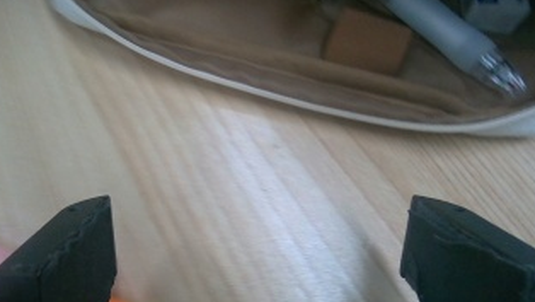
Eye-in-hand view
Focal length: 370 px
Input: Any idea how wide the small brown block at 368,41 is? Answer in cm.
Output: roughly 2.6 centimetres
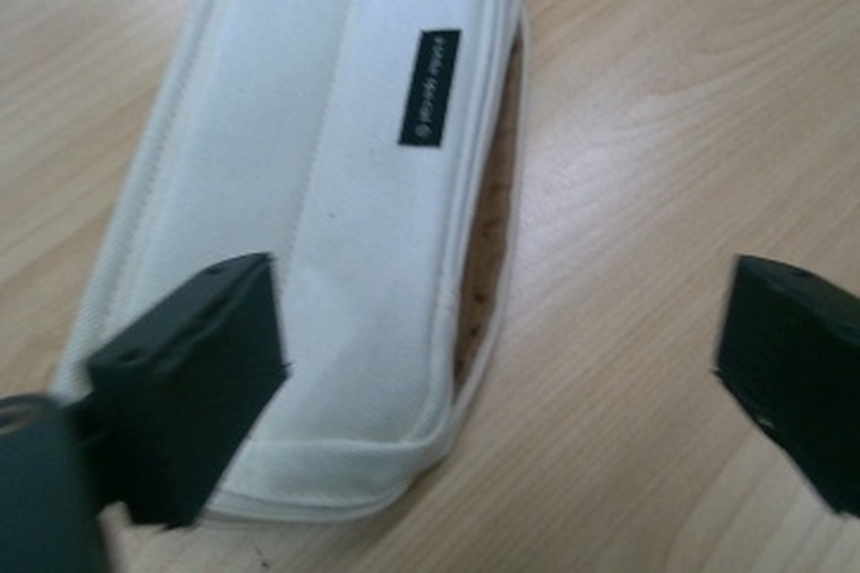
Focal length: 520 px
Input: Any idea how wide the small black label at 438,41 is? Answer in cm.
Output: roughly 1.5 centimetres
